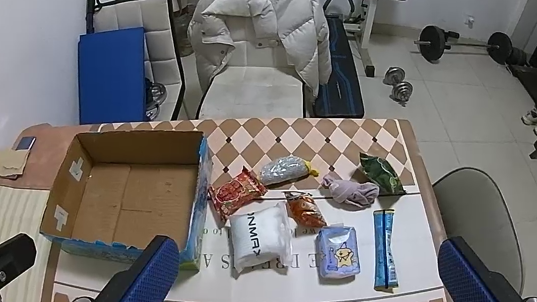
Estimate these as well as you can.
At which pixel can you see a lilac cloth, and how far away, in centimeters? Answer in JSON.
Answer:
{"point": [350, 192], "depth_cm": 69}
Locate a red snack bag with one point. Answer in JSON.
Answer:
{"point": [235, 192]}
Where in the image can you see an empty cardboard box? Answer in JSON.
Answer:
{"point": [130, 189]}
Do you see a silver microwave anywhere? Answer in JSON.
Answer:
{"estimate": false}
To pick up the blue tissue pack, how wide is it across? Use centimeters. Round it. Answer in JSON.
Answer:
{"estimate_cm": 9}
